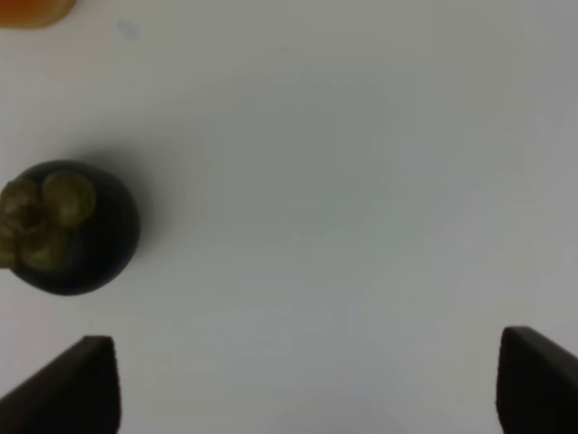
> Which object, point (503,237) or the mangosteen near (65,226), has more distance to the camera?
point (503,237)
> Check whether the distance from the camera to point (395,38) is below 12 centimeters.
nope
> I need to know: is point (167,144) nearer the camera than point (513,414) is?
nope
> How far back from the lens is point (213,296)? (Unit: cm)
approximately 29.9 centimeters
> Can you estimate how far point (503,237) is from the mangosteen near (65,226)? (Unit: cm)
approximately 21.6 centimeters
> Say the depth of point (60,55). (Unit: cm)
approximately 28.5 centimeters
> How far away from the viewer does point (464,231) sit? (Unit: cm)
approximately 29.1 centimeters
> If you measured straight from point (513,414) to point (395,38) with a ruler, what would you get? (Unit: cm)
approximately 21.5 centimeters
